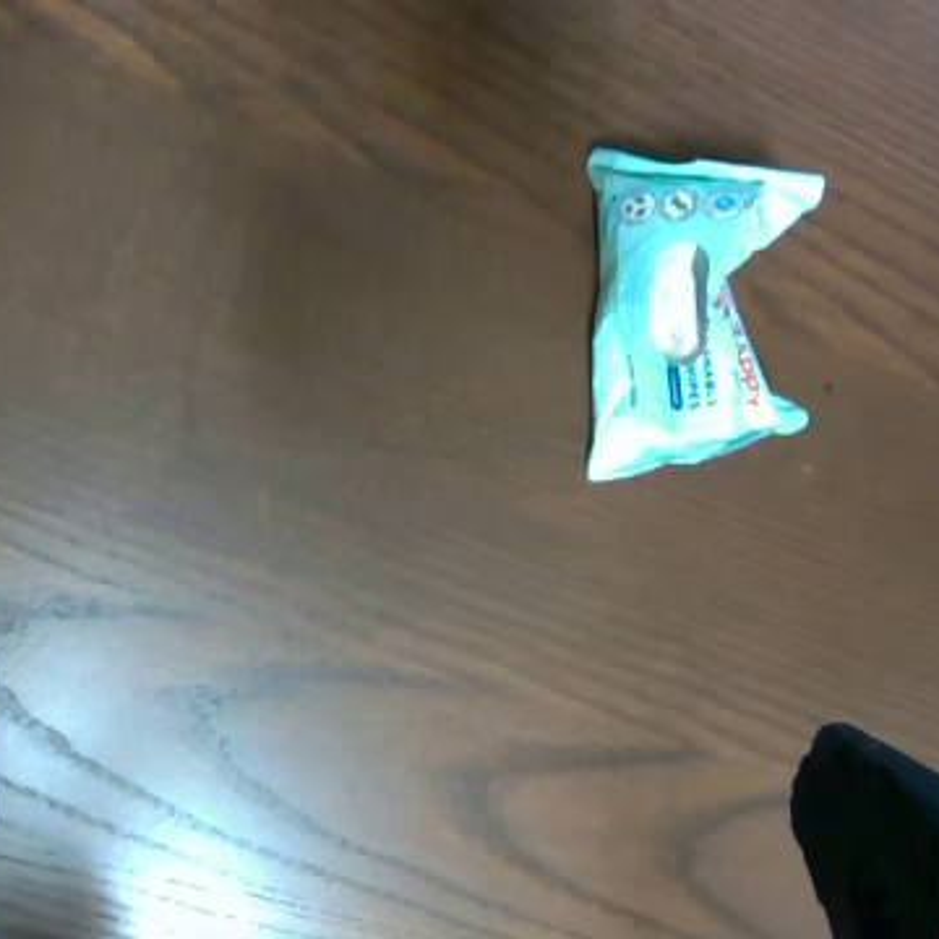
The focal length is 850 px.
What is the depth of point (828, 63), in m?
0.359
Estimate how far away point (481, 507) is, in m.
0.335
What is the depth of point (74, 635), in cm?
30.8
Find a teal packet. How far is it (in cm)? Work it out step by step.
Position in the image: (687, 405)
Edge pixels: (705, 163), (705, 460)
Size in the image = 460 − 163 = 297 px
Real size ≈ 11.9 cm
Depth = focal length × real size ÷ size in the image = 850 × 11.9 ÷ 297 = 34.1 cm
